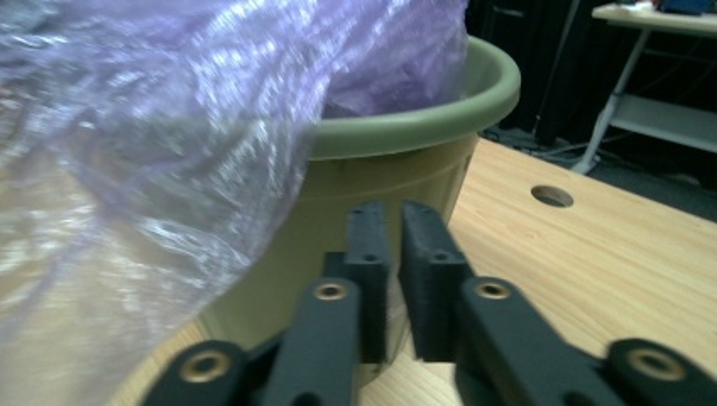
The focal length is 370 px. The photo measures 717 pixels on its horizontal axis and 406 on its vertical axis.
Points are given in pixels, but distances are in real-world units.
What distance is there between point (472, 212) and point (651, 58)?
1751mm

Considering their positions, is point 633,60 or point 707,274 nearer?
point 707,274

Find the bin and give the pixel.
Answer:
(406, 141)

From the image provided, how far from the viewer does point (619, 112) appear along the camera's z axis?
165.5cm

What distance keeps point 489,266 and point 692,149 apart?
1958mm

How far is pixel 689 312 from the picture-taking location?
30.9 cm

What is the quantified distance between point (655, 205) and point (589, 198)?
0.250 feet

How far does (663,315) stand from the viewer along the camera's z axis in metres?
0.30

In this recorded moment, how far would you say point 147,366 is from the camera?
0.25m

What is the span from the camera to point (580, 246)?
374 mm

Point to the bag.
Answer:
(144, 127)

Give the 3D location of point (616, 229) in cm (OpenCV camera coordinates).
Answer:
(28.3, 2.9, 39.9)

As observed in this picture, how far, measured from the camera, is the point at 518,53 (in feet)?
6.42

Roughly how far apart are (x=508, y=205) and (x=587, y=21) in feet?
5.82

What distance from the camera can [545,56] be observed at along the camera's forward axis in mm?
1915

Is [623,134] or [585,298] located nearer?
[585,298]

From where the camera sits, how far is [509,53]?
1.96 m

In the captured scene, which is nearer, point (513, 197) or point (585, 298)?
point (585, 298)

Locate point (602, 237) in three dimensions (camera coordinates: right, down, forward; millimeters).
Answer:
(259, 37, 385)
